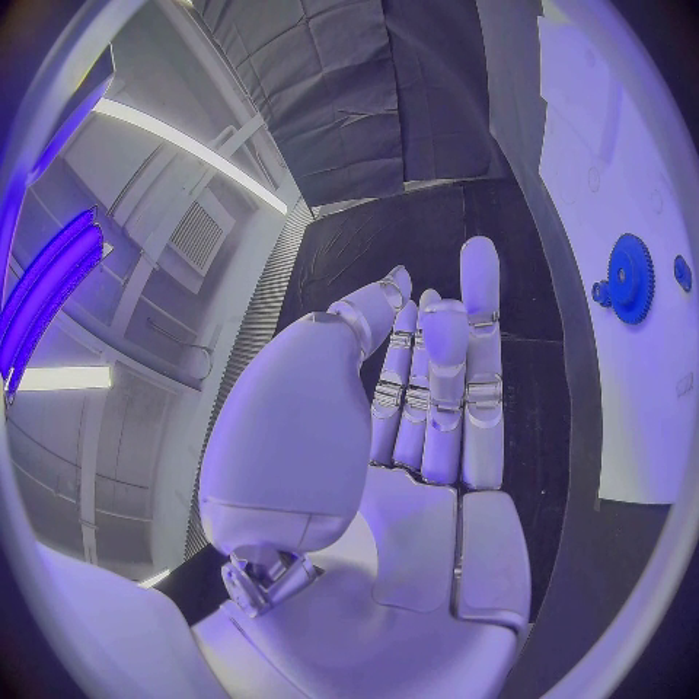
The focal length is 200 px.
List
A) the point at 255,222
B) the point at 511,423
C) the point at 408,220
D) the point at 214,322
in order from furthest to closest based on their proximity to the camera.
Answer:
the point at 255,222, the point at 214,322, the point at 408,220, the point at 511,423

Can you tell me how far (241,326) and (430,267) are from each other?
1341mm

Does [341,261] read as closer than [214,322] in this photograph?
Yes

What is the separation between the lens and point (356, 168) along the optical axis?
1083 mm

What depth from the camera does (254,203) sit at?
210.1 cm

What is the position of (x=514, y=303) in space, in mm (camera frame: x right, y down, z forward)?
(651, -151, 632)

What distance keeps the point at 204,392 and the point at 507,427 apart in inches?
74.89

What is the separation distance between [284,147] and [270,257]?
758 mm

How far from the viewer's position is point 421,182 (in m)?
1.074

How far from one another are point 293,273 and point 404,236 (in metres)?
0.748

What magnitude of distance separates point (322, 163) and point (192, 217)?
1432 mm

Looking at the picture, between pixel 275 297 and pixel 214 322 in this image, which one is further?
pixel 214 322

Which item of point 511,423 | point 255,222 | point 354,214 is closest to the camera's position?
point 511,423

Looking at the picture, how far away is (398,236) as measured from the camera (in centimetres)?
98.5

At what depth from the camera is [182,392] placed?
1328 mm

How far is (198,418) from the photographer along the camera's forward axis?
1.244 metres

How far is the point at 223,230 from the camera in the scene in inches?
70.56

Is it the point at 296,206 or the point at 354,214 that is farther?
the point at 296,206

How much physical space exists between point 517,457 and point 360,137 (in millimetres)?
1458

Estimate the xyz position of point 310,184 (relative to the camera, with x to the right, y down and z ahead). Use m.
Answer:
(-0.304, -0.960, 1.220)

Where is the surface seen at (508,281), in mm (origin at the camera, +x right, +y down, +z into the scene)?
(657, -232, 663)

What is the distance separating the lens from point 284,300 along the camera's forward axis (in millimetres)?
1216

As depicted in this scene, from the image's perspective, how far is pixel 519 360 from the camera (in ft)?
1.905
